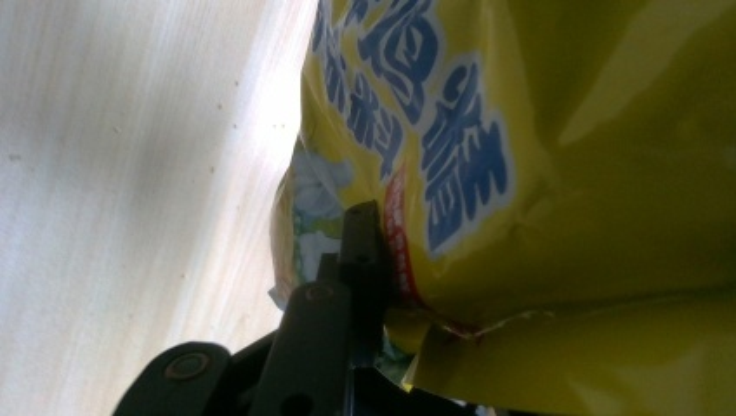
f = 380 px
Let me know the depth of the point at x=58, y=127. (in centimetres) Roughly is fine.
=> About 15 cm from the camera.
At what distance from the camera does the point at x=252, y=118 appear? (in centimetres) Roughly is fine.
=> It's 23 cm away.
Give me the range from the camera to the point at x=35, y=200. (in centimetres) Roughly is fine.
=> I'd estimate 15 cm.
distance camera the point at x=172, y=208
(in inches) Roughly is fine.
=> I'd say 8 in.
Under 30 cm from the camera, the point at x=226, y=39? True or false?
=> True
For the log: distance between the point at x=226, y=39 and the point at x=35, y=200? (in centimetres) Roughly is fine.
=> Roughly 12 cm.
